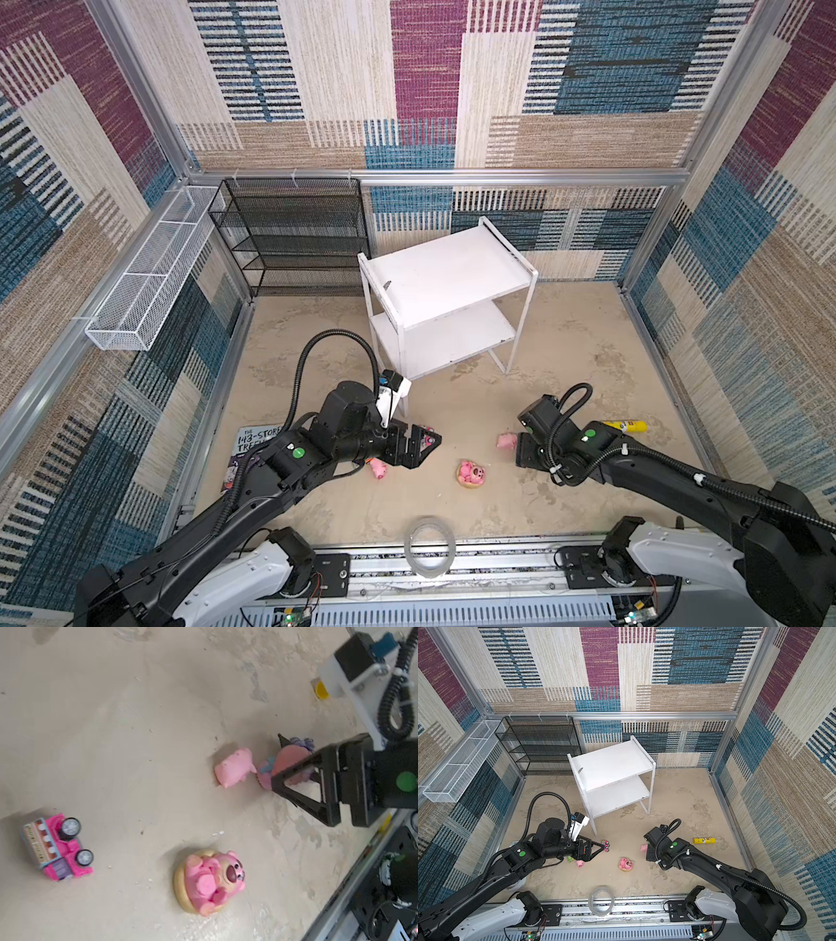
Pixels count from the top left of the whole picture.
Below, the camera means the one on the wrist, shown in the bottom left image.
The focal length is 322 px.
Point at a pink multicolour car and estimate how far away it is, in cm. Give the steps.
Pixel: (58, 847)
Edges: (47, 818), (70, 877)
Span in pixels = √((70 − 47)² + (877 − 818)²) = 63 px
Physical span ≈ 4.2 cm
Distance from the camera = focal length × physical span ÷ span in pixels = 322 × 4.2 ÷ 63 = 21.5 cm
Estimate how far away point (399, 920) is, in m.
0.459
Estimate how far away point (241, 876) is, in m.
0.291
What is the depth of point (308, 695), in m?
0.486
